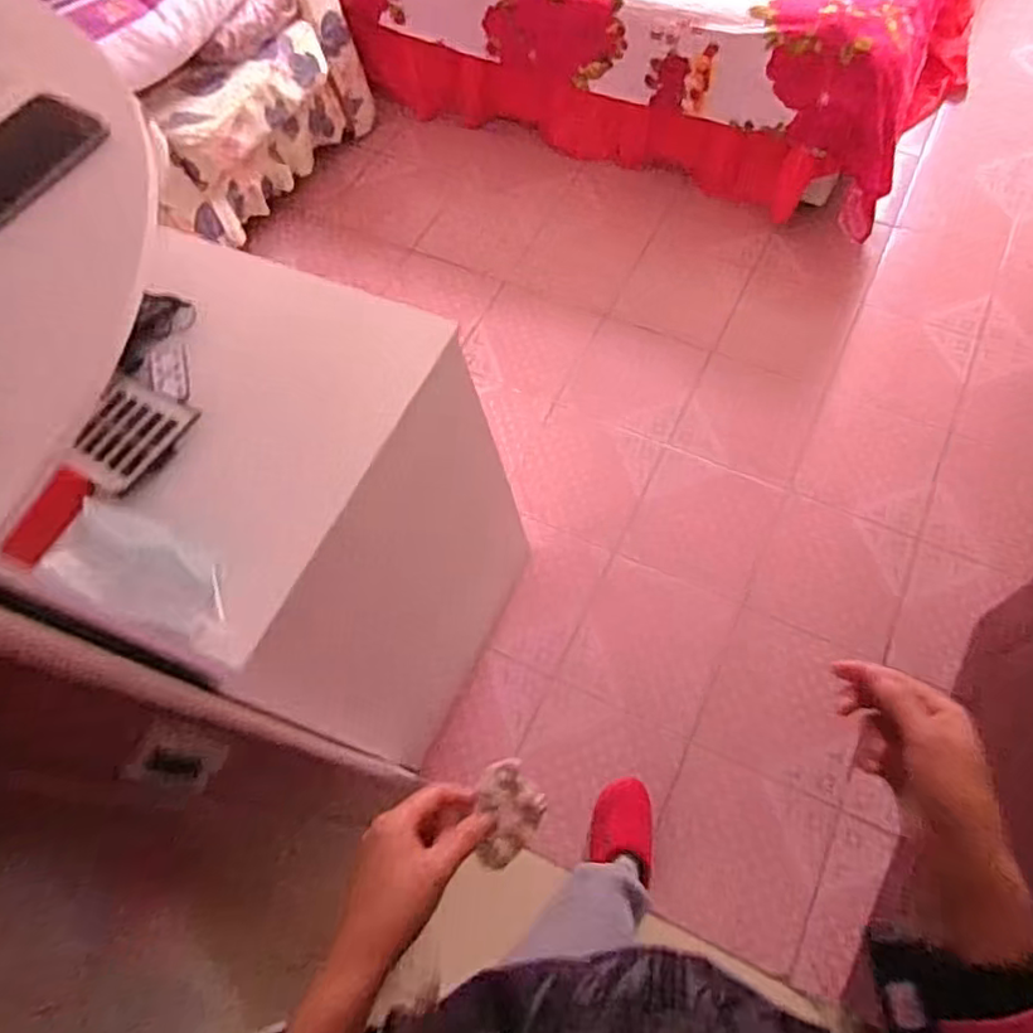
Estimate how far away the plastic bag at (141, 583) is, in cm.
79.0
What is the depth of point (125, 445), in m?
0.856
